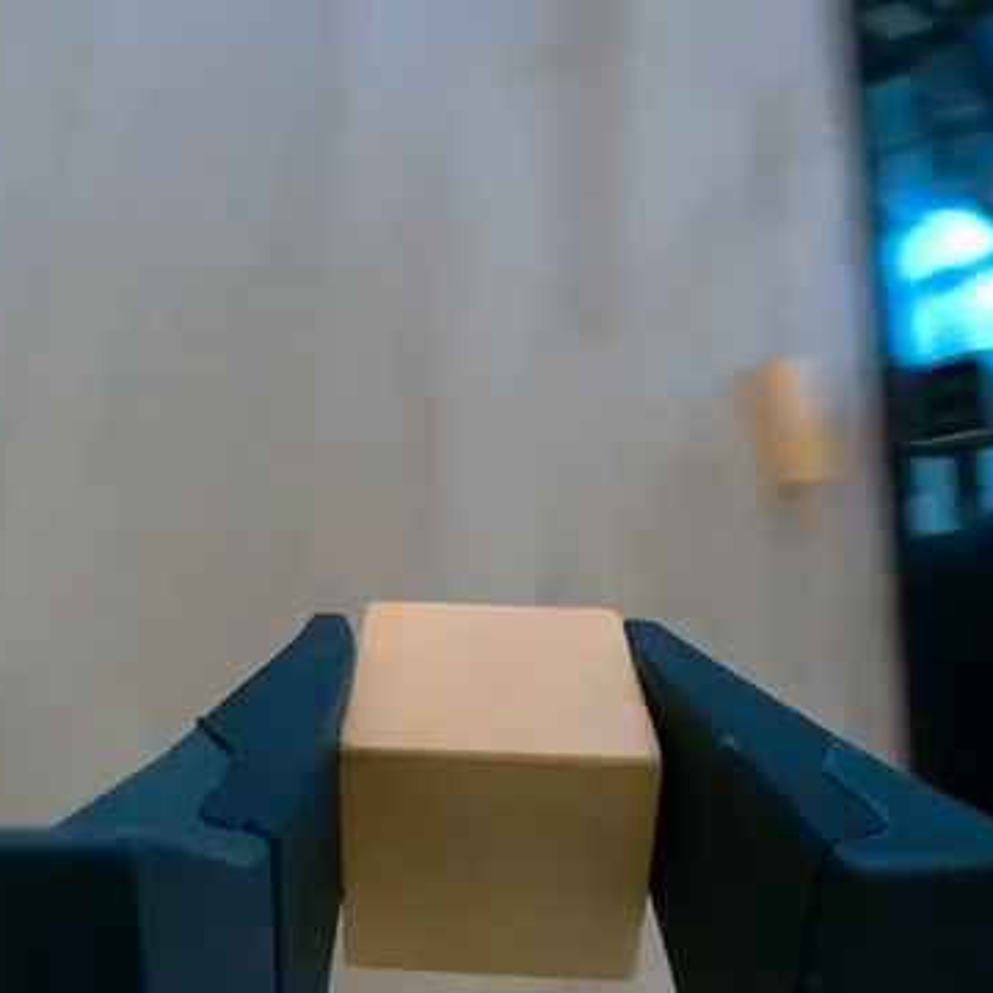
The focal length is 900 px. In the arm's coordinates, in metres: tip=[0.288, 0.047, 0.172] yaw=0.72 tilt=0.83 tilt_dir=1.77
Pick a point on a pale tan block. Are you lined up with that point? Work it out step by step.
Pale tan block: at (500, 787)
Going straight down, the gripper lands at: (493, 662)
Offset right in the image ≈ -0.010 m
Offset up in the image ≈ -0.015 m
Image right, in the arm's axes = (cos(yaw), sin(yaw)) = (cos(0.72), sin(0.72)) = (0.752, 0.659)
Image up, in the arm's axes = (-sin(yaw), cos(yaw)) = (-0.659, 0.752)
Move = offset right × image right + offset up × image up = -0.010 × (0.752, 0.659) + (-0.015) × (-0.659, 0.752) = (0.002, -0.018) m
Goal = tip + move = (0.288, 0.047) + (0.002, -0.018) = (0.290, 0.029) m
Distance to move = √(0.002² + (-0.018)²) = 0.018 m
Lined up (within 0.02 m)? 0.018 < 0.02, so yes
